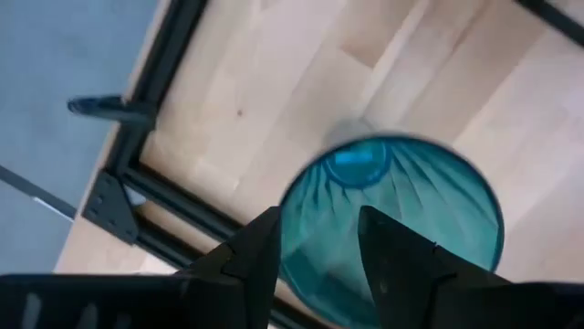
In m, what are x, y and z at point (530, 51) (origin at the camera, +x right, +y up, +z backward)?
(0.188, 0.092, -0.233)

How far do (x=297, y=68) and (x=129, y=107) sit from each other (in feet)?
0.501

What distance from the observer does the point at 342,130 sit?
0.267 m

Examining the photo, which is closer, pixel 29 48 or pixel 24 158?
pixel 29 48

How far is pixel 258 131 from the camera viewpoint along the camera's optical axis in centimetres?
27.7

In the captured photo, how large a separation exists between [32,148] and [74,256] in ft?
4.132

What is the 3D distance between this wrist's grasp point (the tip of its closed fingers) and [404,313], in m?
0.045

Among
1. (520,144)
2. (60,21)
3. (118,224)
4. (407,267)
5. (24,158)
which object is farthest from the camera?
(24,158)

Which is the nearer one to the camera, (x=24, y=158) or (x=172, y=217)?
(x=172, y=217)

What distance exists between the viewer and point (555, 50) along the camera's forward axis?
0.231 meters

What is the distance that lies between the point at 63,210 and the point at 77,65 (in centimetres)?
64.9

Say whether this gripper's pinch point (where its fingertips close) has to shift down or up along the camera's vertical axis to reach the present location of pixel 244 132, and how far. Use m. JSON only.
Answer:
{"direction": "up", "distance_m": 0.052}

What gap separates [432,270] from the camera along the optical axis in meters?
0.060

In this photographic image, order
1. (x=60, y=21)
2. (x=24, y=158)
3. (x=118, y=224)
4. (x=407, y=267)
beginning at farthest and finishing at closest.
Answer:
(x=24, y=158) → (x=60, y=21) → (x=118, y=224) → (x=407, y=267)

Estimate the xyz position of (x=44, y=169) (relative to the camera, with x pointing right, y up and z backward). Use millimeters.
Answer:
(-1091, -9, -1272)

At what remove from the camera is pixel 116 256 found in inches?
13.10

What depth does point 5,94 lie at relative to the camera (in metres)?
1.179

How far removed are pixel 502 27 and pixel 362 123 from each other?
0.130 meters

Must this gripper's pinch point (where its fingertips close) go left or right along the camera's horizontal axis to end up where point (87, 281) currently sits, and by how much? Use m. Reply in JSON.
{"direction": "left", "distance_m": 0.035}

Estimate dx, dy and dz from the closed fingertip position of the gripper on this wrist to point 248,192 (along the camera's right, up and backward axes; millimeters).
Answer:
(-56, -6, -184)

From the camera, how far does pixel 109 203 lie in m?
0.292

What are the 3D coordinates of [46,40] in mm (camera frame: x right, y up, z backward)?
(-929, 473, -1092)

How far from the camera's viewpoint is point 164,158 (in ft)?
0.970

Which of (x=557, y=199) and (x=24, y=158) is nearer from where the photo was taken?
(x=557, y=199)

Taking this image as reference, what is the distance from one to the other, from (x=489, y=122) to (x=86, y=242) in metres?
0.430

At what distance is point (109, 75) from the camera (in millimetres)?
1103

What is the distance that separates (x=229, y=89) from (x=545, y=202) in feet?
0.989
